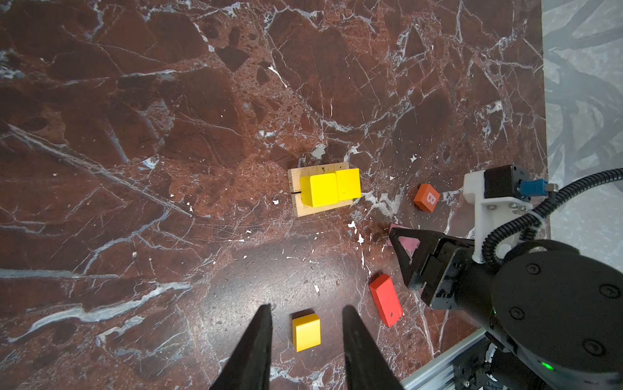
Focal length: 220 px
Query: If the yellow-orange cube near (306, 325) slides left in the image, does the sideways gap between it and the orange cube near (427, 197) get smaller?
Result: no
Query: Stitching this image onto the right end of a panorama, would the orange cube near (427, 197) sit nearer the stitch line than the far edge?
Result: no
Query: If the photo were a map with north at the top, would the yellow-orange cube near (306, 325) be north of the orange cube near (427, 197)?
Result: no
